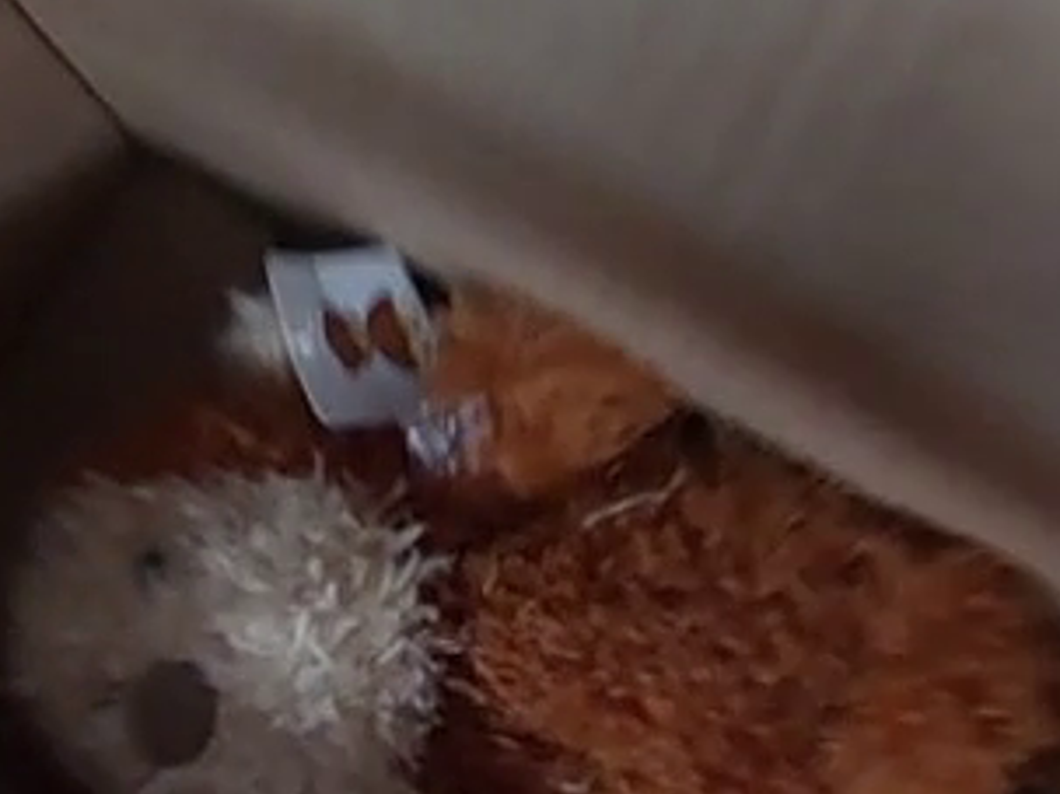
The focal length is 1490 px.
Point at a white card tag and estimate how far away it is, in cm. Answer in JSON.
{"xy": [351, 316], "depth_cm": 25.4}
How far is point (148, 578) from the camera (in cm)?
23.1
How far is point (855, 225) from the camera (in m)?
0.15
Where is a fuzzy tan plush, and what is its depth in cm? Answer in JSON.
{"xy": [596, 722], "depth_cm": 21.2}
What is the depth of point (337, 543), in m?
0.23
